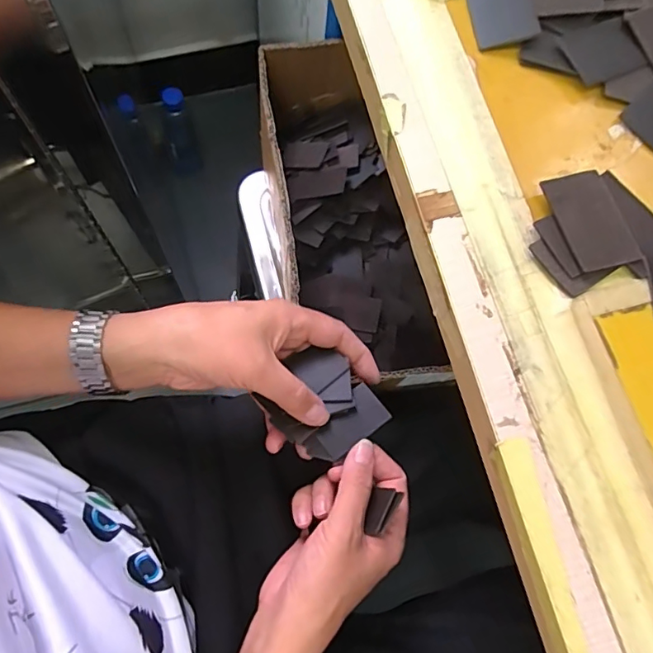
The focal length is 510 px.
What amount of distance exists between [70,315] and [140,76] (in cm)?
102.4

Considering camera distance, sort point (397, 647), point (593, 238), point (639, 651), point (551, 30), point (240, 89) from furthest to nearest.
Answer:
point (240, 89) → point (397, 647) → point (551, 30) → point (593, 238) → point (639, 651)

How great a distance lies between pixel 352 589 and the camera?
0.320 metres

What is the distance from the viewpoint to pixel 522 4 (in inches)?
12.70

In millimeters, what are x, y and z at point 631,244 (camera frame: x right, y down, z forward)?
(157, -41, 274)

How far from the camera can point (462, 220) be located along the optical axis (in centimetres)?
28.4

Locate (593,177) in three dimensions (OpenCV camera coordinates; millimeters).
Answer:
(143, -79, 287)

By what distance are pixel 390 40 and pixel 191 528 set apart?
0.353m

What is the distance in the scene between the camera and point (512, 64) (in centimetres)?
31.8

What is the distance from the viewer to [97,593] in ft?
0.820

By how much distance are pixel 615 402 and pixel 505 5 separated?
243mm

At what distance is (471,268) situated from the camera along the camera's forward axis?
27.5 centimetres

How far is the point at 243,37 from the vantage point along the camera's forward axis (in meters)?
1.151

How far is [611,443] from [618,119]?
0.618ft

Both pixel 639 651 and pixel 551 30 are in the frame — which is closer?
pixel 639 651

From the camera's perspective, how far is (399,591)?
0.510 metres

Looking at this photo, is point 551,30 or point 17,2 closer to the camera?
point 551,30

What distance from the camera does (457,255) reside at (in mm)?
278

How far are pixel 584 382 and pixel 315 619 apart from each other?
0.208m

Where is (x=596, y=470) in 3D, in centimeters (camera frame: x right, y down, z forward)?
(12.6, 6.8, 24.2)

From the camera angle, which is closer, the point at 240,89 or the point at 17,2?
the point at 17,2

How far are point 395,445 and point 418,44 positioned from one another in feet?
1.003

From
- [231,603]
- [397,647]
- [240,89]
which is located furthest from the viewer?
[240,89]
